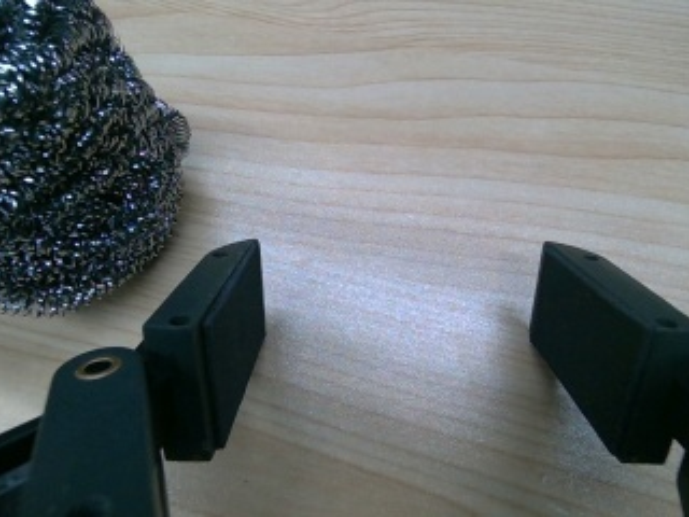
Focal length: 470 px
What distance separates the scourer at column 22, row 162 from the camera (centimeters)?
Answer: 7.6 cm
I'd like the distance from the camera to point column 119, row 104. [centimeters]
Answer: 8.8 cm
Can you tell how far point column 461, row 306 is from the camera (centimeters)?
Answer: 11.0 cm
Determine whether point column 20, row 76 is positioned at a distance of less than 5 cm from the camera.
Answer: no
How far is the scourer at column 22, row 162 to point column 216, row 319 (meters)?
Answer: 0.042 m
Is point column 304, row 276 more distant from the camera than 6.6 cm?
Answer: yes
